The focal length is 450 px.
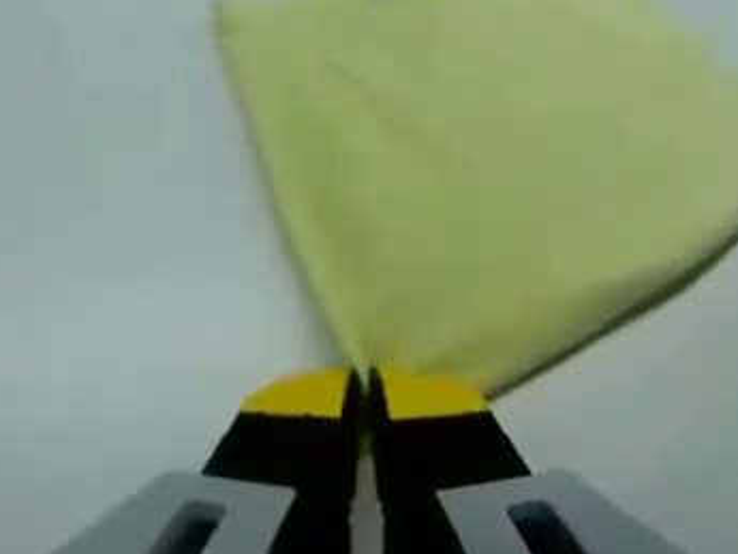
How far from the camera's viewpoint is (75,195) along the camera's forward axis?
147 mm

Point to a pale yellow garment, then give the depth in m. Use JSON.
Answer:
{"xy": [503, 155], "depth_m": 0.170}

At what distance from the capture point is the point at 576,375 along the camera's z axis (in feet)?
0.458

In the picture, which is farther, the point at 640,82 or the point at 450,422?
the point at 640,82

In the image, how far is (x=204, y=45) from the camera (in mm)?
191

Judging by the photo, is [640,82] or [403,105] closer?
[403,105]

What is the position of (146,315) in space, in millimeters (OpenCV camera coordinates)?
(-70, 15, 132)

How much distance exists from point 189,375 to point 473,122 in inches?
5.69

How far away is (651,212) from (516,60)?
10.4cm

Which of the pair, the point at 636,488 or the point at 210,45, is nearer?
the point at 636,488

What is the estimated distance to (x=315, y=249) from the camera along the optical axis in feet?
0.481

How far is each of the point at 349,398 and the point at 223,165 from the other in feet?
0.335

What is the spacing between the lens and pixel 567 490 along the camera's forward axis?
67mm

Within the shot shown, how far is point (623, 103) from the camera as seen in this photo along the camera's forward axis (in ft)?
0.655

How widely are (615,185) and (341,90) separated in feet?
0.408

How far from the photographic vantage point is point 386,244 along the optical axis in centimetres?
14.5

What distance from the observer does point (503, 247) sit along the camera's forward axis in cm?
14.9

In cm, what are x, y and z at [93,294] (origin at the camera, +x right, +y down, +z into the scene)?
(-9.1, 1.0, 13.2)
